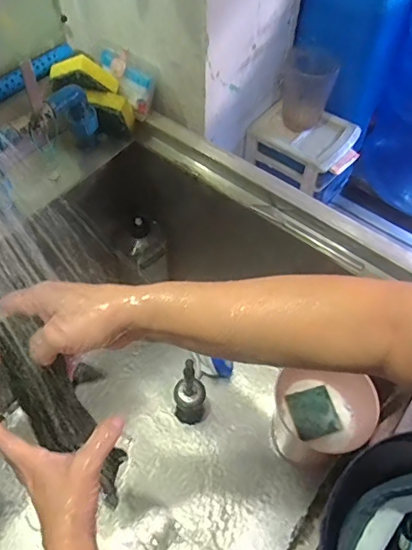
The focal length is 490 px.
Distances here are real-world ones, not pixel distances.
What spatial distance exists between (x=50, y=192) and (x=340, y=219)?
41.9 cm

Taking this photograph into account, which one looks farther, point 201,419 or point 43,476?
point 201,419

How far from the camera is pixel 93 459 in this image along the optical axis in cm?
44.7

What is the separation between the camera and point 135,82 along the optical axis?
73.4 cm

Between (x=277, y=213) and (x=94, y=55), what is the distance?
419mm

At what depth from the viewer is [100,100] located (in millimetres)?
715

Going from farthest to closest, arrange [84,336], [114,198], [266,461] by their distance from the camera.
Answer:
[266,461] > [114,198] > [84,336]

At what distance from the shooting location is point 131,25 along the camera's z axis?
69.2cm

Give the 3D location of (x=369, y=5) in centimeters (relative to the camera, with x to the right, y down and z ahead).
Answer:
(26.7, -43.9, 76.9)

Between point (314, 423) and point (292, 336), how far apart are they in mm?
493

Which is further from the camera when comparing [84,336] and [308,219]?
[308,219]

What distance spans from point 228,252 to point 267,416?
1.369ft

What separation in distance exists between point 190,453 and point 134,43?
698 mm

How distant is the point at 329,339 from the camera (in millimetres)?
384

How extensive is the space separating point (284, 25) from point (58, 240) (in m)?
0.516

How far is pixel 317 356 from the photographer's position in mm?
393

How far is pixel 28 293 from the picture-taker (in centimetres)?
41.4

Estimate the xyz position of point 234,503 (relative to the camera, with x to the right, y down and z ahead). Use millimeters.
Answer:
(46, 376, 874)

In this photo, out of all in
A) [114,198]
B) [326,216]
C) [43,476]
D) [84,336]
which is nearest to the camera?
[84,336]

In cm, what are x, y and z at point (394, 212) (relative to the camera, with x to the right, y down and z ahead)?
(38.3, -13.1, 101.3)

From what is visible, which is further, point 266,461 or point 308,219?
point 266,461

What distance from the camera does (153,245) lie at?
35.96 inches

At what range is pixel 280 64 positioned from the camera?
2.844ft
